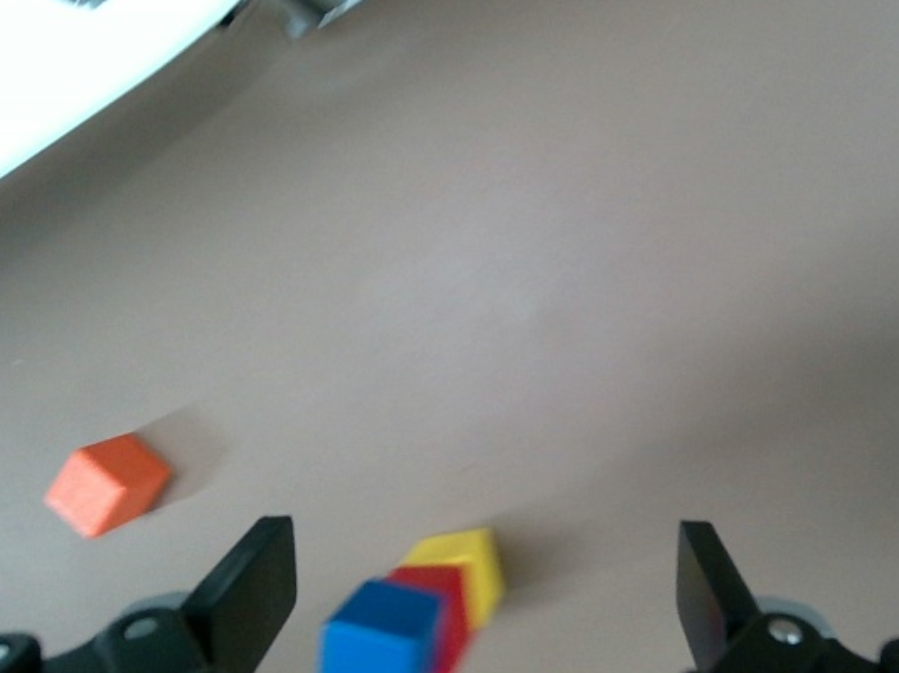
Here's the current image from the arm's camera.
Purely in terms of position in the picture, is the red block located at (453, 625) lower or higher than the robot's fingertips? Lower.
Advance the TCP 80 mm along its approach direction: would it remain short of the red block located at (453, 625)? Yes.
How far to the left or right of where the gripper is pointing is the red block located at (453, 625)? 3.5 cm left.
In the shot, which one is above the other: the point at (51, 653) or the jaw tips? The jaw tips.
